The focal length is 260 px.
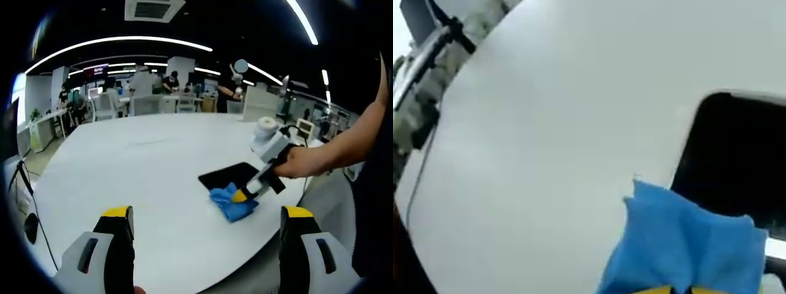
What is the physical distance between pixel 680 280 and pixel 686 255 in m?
0.013

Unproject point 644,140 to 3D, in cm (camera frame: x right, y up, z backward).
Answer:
(3.9, 0.5, -18.4)

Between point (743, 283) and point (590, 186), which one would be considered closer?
point (743, 283)

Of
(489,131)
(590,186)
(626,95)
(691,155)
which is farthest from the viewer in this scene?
(489,131)

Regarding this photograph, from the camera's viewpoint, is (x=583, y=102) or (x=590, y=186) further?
(x=583, y=102)

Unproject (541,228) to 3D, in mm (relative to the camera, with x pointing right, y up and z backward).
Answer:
(-40, -62, -196)

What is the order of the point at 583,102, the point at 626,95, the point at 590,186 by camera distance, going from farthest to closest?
the point at 583,102 > the point at 626,95 > the point at 590,186

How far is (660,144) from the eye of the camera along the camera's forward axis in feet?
0.578

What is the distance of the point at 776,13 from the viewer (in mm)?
186

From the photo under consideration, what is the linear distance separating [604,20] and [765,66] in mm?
228

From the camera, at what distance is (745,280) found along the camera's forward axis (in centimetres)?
8.7

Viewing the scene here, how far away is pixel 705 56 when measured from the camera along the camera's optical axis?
0.649 feet

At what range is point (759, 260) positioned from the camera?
88mm

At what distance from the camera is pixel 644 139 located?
18.5 cm

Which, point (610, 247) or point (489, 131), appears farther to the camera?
point (489, 131)

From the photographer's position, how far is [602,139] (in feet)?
0.680

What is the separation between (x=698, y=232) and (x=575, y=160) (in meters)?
0.124

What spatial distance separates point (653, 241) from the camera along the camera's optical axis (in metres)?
0.114

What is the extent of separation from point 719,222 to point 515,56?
0.419 m

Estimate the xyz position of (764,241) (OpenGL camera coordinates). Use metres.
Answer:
(0.074, -0.042, -0.090)

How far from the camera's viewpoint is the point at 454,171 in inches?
13.29

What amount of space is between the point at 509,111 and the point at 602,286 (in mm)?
258

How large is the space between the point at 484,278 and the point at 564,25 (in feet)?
1.175
